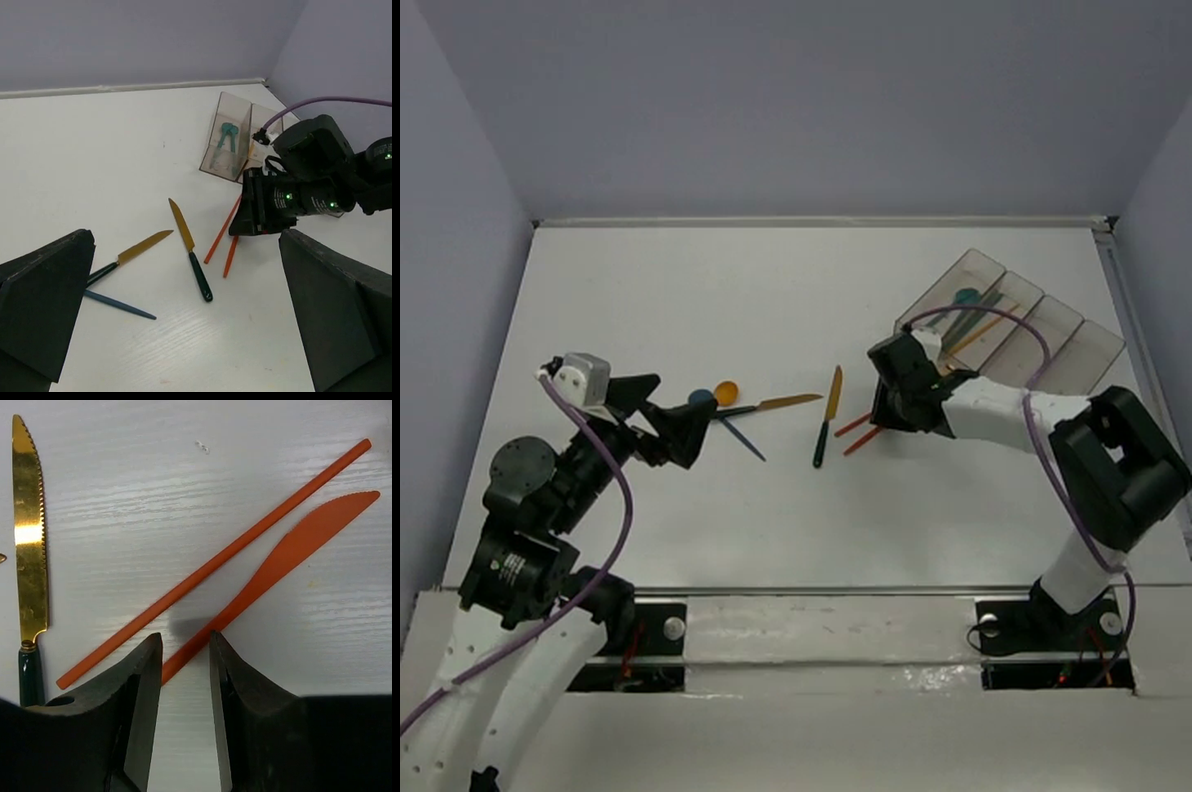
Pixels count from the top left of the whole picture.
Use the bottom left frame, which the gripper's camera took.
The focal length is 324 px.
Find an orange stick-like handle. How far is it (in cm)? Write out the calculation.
Position in the image: (219, 559)
Edges: (58, 686), (370, 441)
Apparent size = sqrt((370 - 58)^2 + (686 - 441)^2) = 397 px
Physical size ≈ 19.2 cm
Distance = focal length * physical size / apparent size = 324 * 19.2 / 397 = 15.7 cm
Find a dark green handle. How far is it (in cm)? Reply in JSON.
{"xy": [30, 674], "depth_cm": 17.8}
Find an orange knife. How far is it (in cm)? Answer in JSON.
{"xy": [293, 551], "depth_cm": 14.0}
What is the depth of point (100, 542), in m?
0.156
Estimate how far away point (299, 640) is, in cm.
15.0
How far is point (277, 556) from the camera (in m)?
0.142
